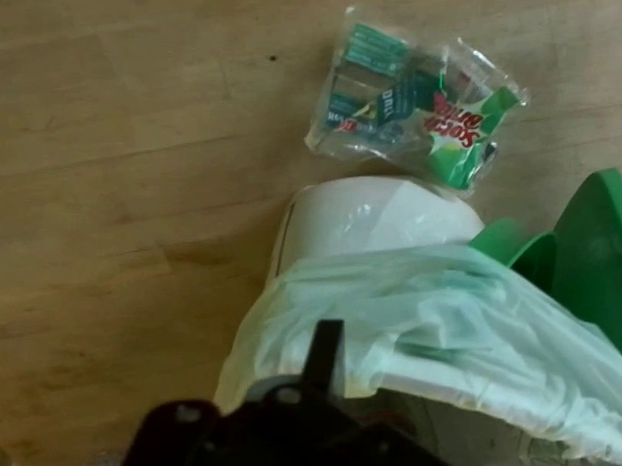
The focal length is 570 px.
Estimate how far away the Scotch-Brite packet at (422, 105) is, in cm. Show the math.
Physical size ≈ 11.1 cm
Edges: (327, 78), (495, 127)
Size in pixels = √((495 - 327)² + (127 - 78)²) = 175 px
Depth = focal length · physical size / size in pixels = 570 · 11.1 / 175 = 36.2 cm
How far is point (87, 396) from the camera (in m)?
0.47
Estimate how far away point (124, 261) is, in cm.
40.3
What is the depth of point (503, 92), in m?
0.35
